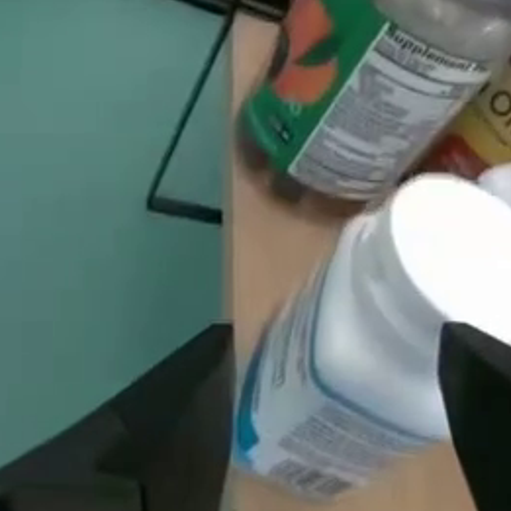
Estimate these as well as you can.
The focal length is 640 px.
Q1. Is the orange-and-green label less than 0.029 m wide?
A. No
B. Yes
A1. A.

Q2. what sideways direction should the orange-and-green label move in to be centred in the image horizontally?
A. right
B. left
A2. B.

